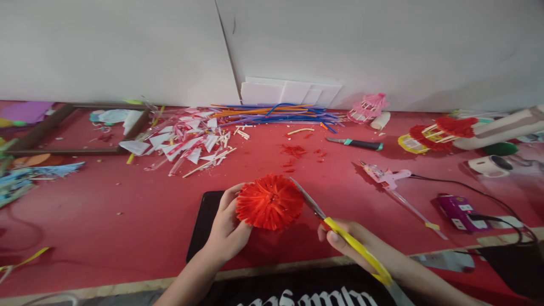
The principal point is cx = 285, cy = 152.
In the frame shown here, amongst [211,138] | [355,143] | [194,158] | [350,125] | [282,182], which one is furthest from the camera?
[350,125]

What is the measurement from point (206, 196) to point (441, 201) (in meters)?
0.593

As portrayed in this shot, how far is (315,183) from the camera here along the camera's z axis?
13.87 inches

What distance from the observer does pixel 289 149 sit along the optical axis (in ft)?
1.325

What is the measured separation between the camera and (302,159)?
392mm

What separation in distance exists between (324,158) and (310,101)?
273 mm

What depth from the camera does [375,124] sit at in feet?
1.639

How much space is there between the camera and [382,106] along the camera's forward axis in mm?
431

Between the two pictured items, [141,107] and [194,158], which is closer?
[194,158]

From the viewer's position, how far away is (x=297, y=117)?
0.471 meters

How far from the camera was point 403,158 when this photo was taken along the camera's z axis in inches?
17.53

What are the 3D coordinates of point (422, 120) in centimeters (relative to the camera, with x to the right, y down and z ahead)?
(58.1, -18.0, 57.4)

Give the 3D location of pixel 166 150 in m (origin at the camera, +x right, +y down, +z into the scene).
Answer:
(-0.311, -0.006, 0.351)

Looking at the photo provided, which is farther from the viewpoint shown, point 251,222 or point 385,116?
point 385,116

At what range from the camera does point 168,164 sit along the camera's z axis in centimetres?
33.7

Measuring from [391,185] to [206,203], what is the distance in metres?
0.454

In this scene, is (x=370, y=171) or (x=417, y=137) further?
(x=417, y=137)

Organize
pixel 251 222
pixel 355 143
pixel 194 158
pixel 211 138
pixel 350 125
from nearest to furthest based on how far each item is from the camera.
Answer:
pixel 251 222 → pixel 194 158 → pixel 211 138 → pixel 355 143 → pixel 350 125

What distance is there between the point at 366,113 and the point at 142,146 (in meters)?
0.678

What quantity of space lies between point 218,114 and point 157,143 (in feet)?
0.638

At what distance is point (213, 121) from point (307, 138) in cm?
30.6

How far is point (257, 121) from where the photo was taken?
447 millimetres

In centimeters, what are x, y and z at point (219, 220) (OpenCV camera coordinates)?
(-10.2, 14.0, 20.7)
